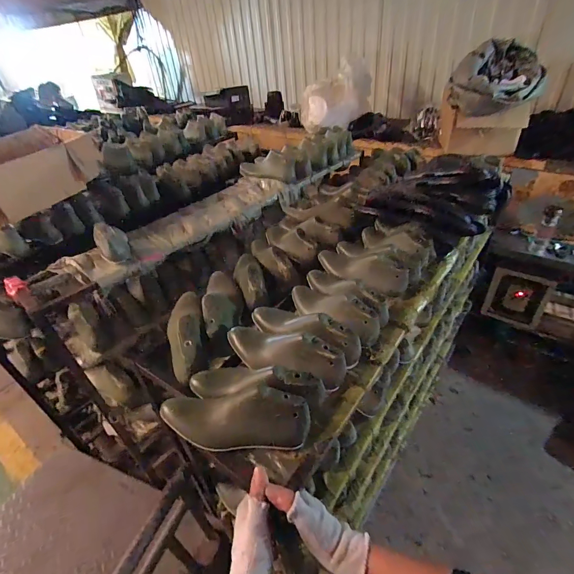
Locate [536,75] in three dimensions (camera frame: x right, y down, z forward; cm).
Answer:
(95.3, -80.9, 131.0)

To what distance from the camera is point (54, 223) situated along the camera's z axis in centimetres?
118.7

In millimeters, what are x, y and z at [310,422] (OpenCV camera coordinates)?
(37, 209, 529)

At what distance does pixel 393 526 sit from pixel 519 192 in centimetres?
158.9

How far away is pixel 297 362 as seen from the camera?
0.597 metres

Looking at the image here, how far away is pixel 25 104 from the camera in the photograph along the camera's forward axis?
218.2 centimetres

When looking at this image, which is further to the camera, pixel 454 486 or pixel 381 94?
pixel 381 94

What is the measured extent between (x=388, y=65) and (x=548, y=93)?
2.918 feet

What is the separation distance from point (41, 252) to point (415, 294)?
1.233m

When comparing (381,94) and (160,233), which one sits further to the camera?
(381,94)

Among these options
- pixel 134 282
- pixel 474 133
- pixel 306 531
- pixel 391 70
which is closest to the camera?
pixel 306 531

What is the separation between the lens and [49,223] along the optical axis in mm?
1180

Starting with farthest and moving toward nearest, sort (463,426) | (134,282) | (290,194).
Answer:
(463,426) → (290,194) → (134,282)

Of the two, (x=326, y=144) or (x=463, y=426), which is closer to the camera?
(x=326, y=144)

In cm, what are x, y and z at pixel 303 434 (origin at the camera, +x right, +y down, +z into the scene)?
(2.4, 22.5, 52.1)

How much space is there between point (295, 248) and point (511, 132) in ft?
3.621

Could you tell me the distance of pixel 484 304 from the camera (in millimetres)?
1878

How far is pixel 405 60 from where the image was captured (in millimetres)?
2050

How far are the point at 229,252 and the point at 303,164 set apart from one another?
452 millimetres

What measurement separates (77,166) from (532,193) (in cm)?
183.7

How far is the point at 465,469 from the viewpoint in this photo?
1.562 meters

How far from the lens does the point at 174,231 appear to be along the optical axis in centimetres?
111.8

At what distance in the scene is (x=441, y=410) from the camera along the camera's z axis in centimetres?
168.0
